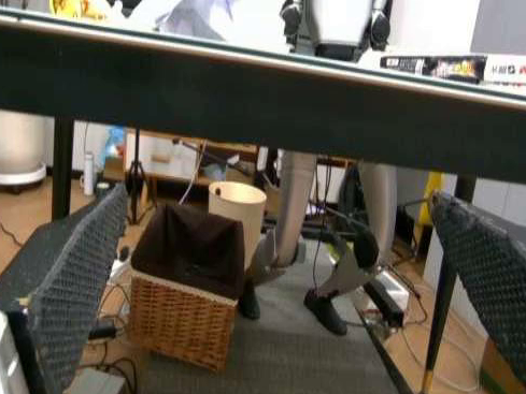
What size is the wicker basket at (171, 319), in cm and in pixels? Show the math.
Real size ~ 29.0 cm
Edge pixels: (131, 307), (229, 336)
Apparent size = sqrt((229 - 131)**2 + (336 - 307)**2) = 102 px
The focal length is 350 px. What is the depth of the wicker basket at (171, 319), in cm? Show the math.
Depth = focal length * real size / apparent size = 350 * 29.0 / 102 = 99.5 cm
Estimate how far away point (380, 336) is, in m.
1.404
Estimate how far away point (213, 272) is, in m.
1.365
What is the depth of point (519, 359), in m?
0.088
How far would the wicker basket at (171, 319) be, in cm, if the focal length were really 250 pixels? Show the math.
Depth = focal length * real size / apparent size = 250 * 29.0 / 102 = 71.1 cm
